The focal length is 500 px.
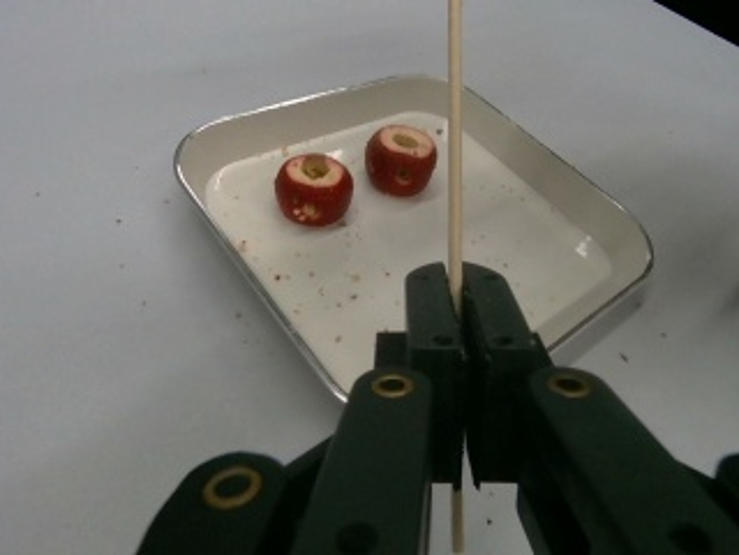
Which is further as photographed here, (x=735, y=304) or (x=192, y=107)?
(x=192, y=107)

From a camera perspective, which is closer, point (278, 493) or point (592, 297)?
point (278, 493)

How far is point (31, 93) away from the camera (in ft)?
0.75

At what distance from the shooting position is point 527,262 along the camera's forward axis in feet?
0.66

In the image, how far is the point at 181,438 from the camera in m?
0.14

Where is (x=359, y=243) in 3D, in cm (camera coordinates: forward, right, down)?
(19.4, -0.4, -1.3)

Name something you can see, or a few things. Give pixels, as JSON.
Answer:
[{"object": "thin wooden skewer", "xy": [456, 139]}]

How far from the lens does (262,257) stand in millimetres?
183

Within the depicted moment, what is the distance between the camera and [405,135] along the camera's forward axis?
8.28 inches

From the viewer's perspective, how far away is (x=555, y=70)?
0.32 metres

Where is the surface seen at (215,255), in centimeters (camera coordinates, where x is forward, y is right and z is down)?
(18.5, -5.5, -0.8)

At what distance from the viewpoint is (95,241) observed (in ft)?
0.59

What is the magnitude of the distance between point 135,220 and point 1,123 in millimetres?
81

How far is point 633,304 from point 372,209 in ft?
0.37

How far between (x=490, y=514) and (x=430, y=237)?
105 mm

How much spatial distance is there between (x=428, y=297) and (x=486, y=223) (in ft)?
0.43

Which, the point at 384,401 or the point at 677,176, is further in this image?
the point at 677,176

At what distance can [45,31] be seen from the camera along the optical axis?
262mm
